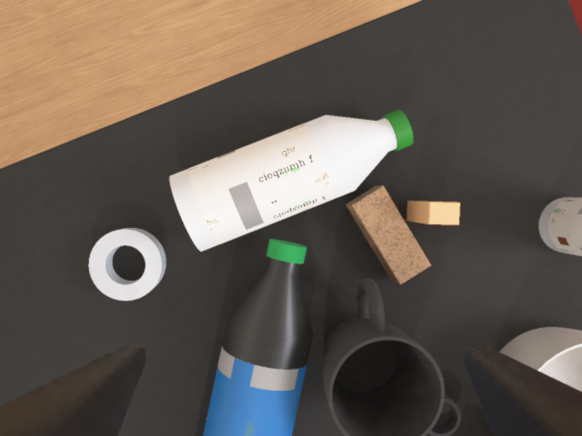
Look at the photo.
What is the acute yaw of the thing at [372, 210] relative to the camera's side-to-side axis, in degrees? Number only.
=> 58
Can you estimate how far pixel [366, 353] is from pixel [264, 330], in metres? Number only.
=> 0.117
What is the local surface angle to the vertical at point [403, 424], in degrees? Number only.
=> 2
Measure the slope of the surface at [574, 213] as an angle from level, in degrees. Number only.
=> 90
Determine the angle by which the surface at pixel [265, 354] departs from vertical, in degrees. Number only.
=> 86
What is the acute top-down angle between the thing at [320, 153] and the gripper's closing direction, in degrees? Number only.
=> 21
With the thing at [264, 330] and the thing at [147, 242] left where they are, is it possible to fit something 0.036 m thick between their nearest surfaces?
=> yep
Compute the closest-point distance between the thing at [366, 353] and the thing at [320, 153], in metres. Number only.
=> 0.067
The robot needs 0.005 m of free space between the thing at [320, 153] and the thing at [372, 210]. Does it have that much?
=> yep
